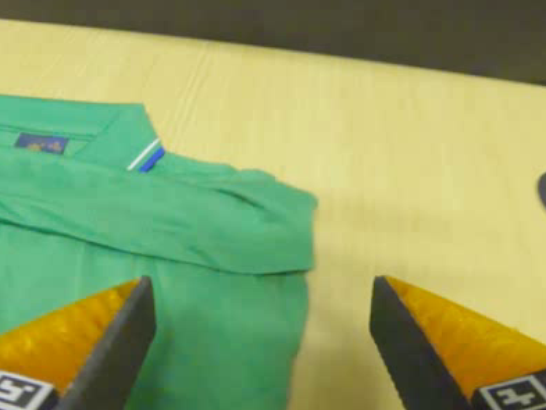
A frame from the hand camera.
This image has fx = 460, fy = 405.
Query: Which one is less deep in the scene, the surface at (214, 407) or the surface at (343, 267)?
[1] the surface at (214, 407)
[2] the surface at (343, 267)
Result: [1]
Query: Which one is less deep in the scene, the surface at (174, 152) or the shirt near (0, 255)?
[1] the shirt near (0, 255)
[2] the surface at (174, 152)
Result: [1]
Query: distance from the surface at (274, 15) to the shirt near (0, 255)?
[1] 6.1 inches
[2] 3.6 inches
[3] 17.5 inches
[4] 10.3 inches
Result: [4]
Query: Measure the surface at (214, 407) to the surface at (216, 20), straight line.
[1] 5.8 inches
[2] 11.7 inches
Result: [2]
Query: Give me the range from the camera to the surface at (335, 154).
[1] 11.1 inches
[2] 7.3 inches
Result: [1]
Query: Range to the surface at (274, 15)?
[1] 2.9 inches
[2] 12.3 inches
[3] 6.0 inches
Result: [2]
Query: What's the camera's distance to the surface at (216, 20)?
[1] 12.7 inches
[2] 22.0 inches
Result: [1]
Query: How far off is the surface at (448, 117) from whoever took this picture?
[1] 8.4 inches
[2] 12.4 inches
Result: [2]
